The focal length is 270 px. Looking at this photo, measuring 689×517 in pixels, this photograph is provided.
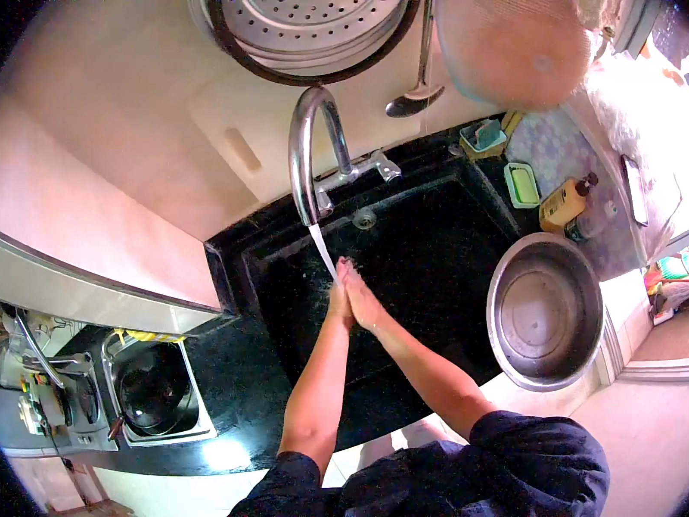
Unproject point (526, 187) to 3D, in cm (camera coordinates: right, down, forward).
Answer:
(47.6, -18.8, 55.5)

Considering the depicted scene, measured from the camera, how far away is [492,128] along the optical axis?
22.35 inches

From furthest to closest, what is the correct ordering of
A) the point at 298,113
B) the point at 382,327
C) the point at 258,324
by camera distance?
the point at 258,324
the point at 382,327
the point at 298,113

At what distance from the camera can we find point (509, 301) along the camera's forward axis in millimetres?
504

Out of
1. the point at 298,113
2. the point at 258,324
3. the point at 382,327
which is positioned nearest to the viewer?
the point at 298,113

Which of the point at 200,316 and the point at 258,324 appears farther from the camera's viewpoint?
the point at 258,324

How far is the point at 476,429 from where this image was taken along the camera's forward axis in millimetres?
261

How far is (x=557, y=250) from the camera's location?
1.516ft

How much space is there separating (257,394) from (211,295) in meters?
0.264

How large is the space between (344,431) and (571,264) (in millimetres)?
638

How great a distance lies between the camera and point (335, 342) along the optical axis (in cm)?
46.8

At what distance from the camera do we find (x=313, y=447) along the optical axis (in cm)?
31.4

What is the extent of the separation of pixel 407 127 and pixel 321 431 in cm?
57.8

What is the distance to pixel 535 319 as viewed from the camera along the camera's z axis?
0.477 metres

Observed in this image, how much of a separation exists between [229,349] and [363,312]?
36.1cm

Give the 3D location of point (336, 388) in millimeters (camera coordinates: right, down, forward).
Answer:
(-15, 224, 417)

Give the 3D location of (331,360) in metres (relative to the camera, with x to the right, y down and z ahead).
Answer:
(-0.024, 0.179, 0.440)

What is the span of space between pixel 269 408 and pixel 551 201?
33.64 inches

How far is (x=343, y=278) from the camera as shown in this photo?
0.517m

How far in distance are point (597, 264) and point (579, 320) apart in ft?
0.455

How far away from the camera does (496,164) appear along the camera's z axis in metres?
0.663

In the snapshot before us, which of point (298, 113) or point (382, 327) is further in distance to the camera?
point (382, 327)
